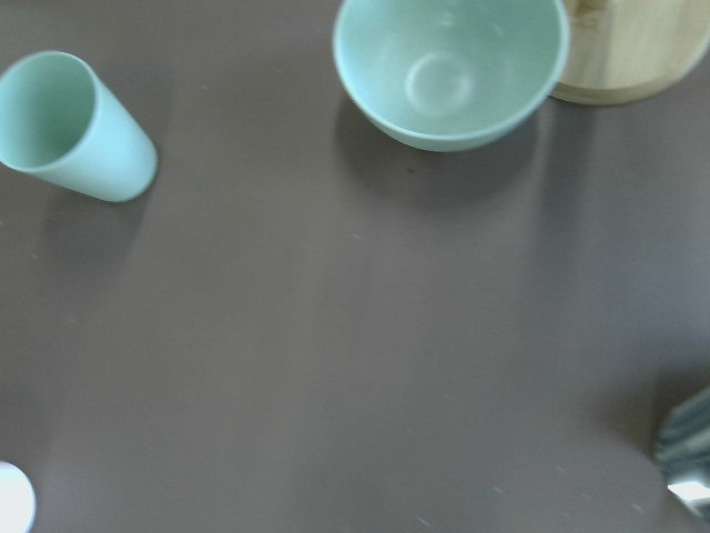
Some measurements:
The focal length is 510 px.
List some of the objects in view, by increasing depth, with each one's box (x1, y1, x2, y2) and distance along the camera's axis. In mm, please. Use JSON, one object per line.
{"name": "white round object", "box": [0, 462, 36, 533], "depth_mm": 330}
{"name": "round wooden board", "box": [552, 0, 710, 105], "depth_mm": 332}
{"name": "light green cup", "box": [333, 0, 569, 151], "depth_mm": 348}
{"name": "light green cup", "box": [0, 51, 158, 202], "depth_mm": 352}

